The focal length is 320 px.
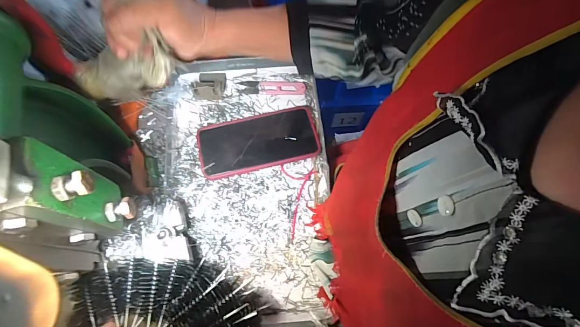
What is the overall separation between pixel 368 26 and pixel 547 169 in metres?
0.24

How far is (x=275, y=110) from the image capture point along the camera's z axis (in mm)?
473

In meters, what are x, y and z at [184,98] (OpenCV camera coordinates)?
(-0.158, -0.097, 0.482)

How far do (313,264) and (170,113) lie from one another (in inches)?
10.90

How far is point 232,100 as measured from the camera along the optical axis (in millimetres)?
479

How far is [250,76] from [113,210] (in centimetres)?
31.8

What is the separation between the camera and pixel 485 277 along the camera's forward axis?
0.15 metres

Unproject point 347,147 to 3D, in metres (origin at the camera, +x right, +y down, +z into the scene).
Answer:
(0.092, -0.026, 0.515)

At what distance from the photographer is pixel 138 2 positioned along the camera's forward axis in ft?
0.88

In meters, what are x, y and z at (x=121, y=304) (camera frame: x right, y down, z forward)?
(-0.155, 0.129, 0.296)

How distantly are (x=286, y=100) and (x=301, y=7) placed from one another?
0.16 metres

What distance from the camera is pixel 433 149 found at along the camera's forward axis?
207 millimetres

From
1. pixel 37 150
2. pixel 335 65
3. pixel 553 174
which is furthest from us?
pixel 335 65

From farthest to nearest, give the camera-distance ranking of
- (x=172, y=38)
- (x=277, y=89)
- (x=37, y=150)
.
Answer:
(x=277, y=89) > (x=172, y=38) > (x=37, y=150)

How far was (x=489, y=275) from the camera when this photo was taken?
5.97 inches

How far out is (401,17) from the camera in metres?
0.30

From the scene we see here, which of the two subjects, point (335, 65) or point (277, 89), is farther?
point (277, 89)

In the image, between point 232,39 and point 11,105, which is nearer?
point 11,105

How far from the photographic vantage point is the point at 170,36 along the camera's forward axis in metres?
0.30

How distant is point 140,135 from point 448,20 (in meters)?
0.41

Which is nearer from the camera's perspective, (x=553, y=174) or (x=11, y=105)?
(x=553, y=174)

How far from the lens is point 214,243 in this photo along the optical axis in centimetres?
39.7

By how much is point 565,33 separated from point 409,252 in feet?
0.52
